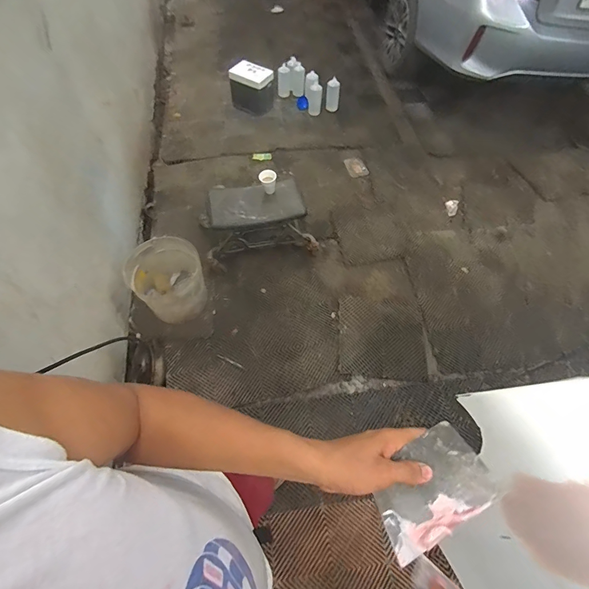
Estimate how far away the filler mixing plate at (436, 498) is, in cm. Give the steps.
Opposite edges: (384, 528), (480, 458)
Actual size: about 13.5 cm
Apparent size = sqrt((480 - 384)^2 + (528 - 458)^2) = 119 px
Focal length: about 360 px
Depth = focal length * actual size / apparent size = 360 * 13.5 / 119 = 40.8 cm
